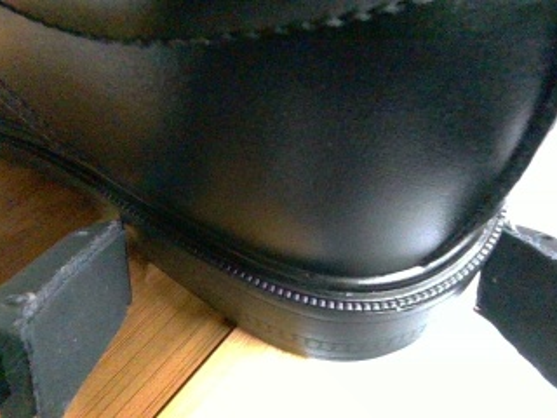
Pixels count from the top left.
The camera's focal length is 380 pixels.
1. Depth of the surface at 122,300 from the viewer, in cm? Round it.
9
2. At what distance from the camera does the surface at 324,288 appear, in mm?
68
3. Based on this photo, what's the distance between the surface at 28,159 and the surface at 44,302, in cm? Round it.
5
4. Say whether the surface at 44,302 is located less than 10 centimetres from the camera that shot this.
Yes.
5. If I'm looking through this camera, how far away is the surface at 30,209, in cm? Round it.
12
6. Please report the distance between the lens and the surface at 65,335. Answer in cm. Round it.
7
